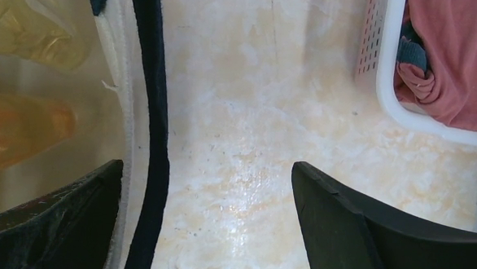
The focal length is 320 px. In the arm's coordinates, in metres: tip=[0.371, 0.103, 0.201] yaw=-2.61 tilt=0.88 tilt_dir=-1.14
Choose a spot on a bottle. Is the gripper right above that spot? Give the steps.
Bottle: pixel (0, 16)
Spot straight below the gripper: (188, 140)
Gap right in the image ≈ -0.114 m
Gap up in the image ≈ 0.079 m
Image right, in the arm's axes = (cos(yaw), sin(yaw)) = (cos(-2.61), sin(-2.61)) = (-0.862, -0.507)
Image up, in the arm's axes = (-sin(yaw), cos(yaw)) = (0.507, -0.862)
Move = gap right · image right + gap up · image up = -0.114 · (-0.862, -0.507) + 0.079 · (0.507, -0.862) = (0.138, -0.010) m
Target = tip + move = (0.371, 0.103) + (0.138, -0.010) = (0.509, 0.093) m
Distance to move = √(0.138² + (-0.010)²) = 0.138 m
Lined up (within 0.02 m)? 0.138 ≥ 0.02, so no
